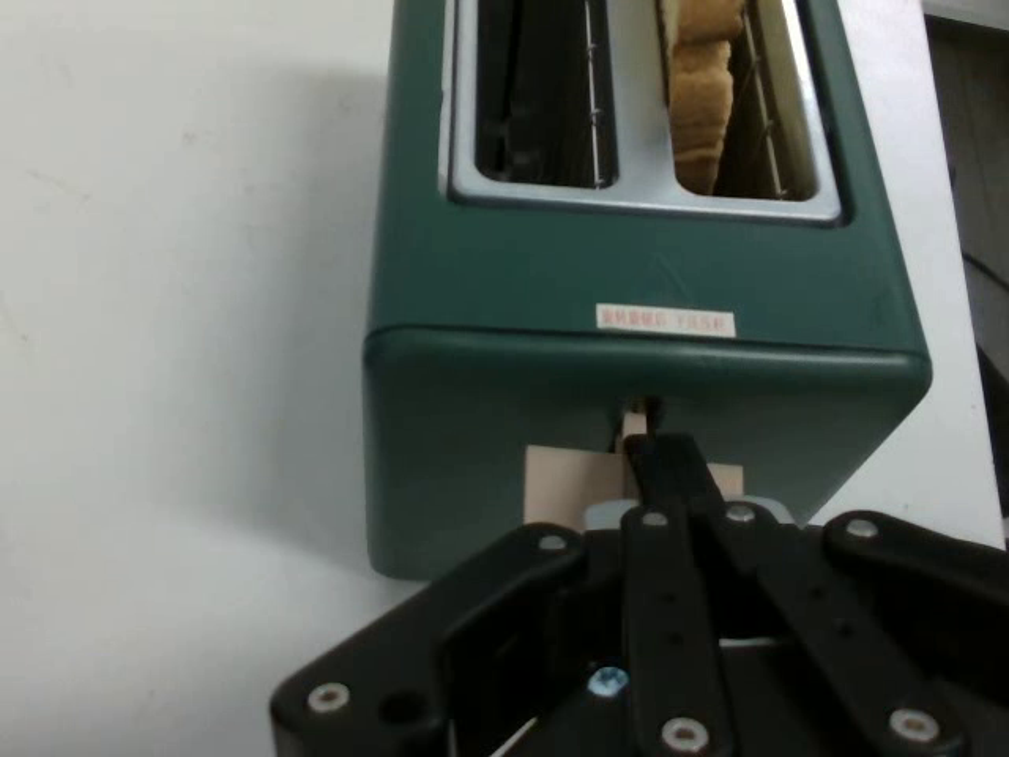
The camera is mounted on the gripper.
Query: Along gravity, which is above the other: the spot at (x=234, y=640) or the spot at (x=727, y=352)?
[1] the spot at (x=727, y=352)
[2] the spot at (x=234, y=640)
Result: 1
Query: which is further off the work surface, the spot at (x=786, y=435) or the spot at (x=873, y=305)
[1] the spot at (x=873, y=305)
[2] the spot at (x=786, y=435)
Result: 1
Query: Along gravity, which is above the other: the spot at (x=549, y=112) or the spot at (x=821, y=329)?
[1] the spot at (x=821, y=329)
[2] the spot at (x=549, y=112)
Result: 1
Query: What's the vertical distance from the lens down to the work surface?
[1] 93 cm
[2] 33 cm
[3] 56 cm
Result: 2
